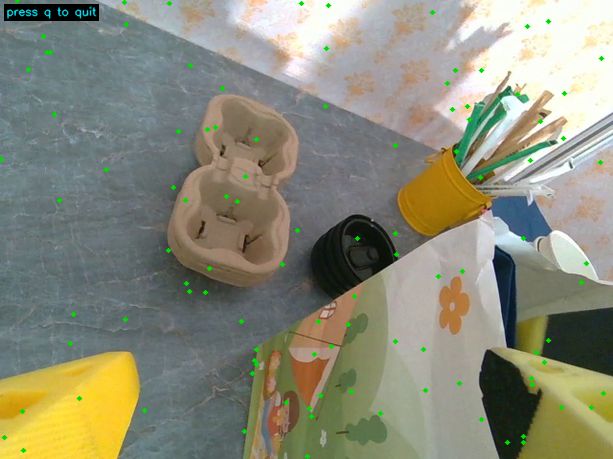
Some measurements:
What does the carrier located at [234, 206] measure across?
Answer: Around 9.8 cm, I'd say.
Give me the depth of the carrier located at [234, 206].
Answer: The camera is 37.9 cm from the carrier located at [234, 206].
